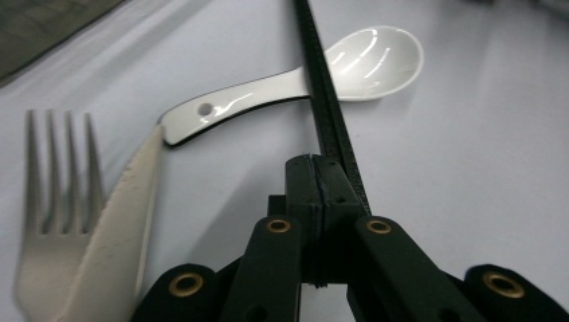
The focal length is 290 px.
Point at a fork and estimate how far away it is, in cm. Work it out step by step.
Pixel: (59, 224)
Opposite edges: (26, 214), (97, 219)
Apparent span = √((97 - 26)² + (219 - 214)²) = 71 px
True span ≈ 2.3 cm
Distance from the camera = focal length × true span / apparent span = 290 × 2.3 / 71 = 9.4 cm
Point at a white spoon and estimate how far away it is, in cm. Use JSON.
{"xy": [373, 59], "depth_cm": 15.7}
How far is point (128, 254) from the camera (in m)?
0.096
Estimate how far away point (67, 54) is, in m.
0.131
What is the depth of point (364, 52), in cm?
15.8
